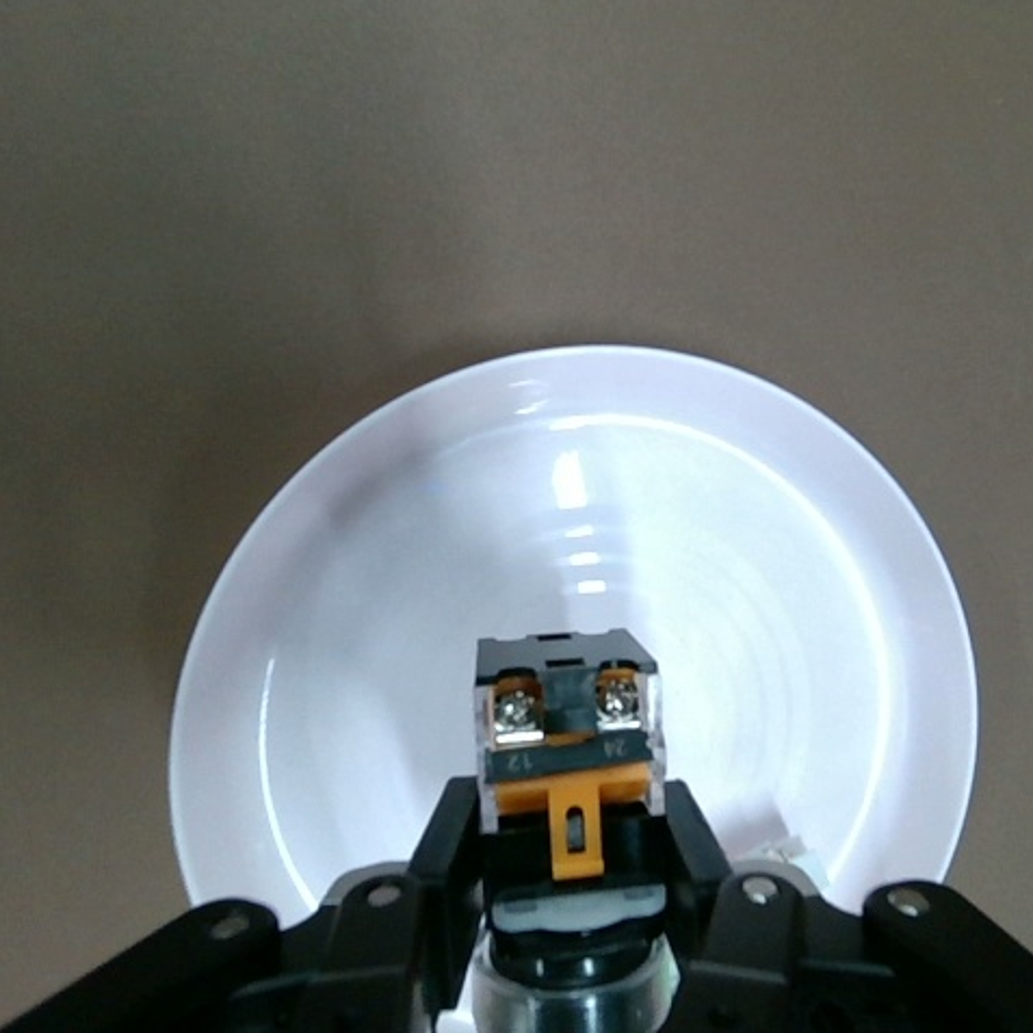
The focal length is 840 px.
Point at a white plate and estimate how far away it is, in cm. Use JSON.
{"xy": [590, 490], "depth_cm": 19.3}
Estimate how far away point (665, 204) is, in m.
0.196
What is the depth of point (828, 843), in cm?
21.4
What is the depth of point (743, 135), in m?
0.198
